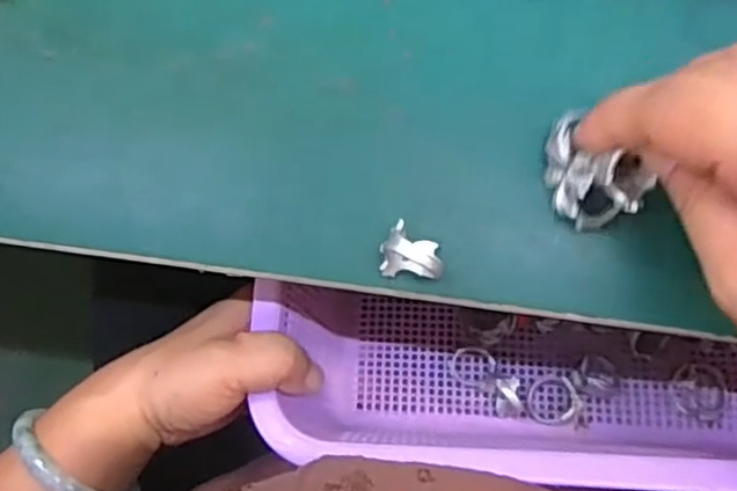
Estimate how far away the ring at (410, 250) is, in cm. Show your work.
Opposite edges: (379, 264), (443, 264)
Real size ≈ 2.3 cm
Apparent size = 443 − 379 = 64 px
Focal length ≈ 750 px
Depth = focal length × real size ÷ apparent size = 750 × 2.3 ÷ 64 = 27.0 cm
